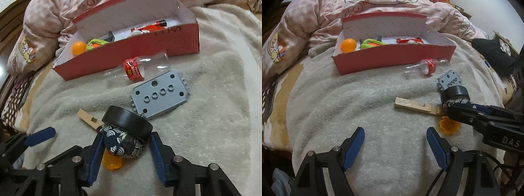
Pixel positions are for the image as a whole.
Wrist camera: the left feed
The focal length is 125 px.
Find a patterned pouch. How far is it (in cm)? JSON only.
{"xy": [122, 143], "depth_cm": 10.3}
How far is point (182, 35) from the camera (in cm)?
14.3
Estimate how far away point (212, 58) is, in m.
0.131
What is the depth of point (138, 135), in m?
0.107
